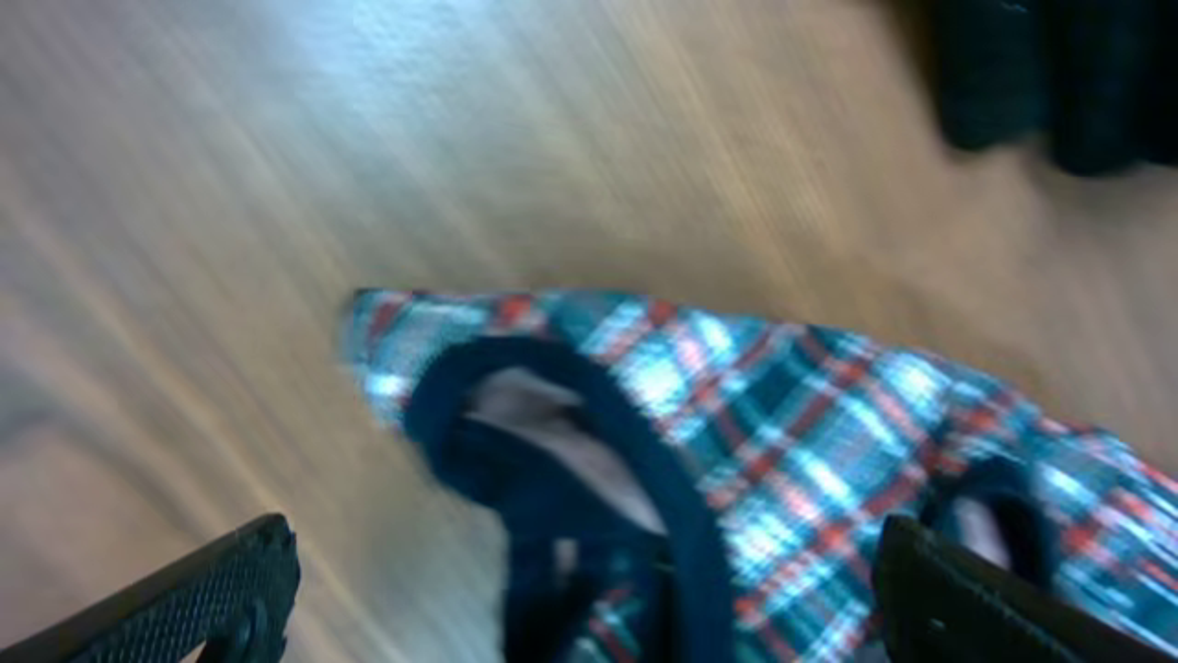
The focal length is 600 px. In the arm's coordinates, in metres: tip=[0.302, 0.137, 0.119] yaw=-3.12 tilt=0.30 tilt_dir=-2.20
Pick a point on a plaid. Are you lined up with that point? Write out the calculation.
Plaid: at (812, 420)
Going straight down, the gripper lands at: (529, 370)
Offset right in the image ~ 0.100 m
Offset up in the image ~ -0.021 m
Image right, in the arm's axes = (cos(yaw), sin(yaw)) = (cos(-3.12), sin(-3.12)) = (-1.000, -0.022)
Image up, in the arm's axes = (-sin(yaw), cos(yaw)) = (0.022, -1.000)
Move = offset right * image right + offset up * image up = 0.100 * (-1.000, -0.022) + (-0.021) * (0.022, -1.000) = (-0.100, 0.019) m
New position = tip + move = (0.302, 0.137) + (-0.100, 0.019) = (0.202, 0.156) m
Distance to move = sqrt((-0.100)**2 + 0.019**2) = 0.102 m
Lined up (within 0.02 m)? 0.102 >= 0.02, so no
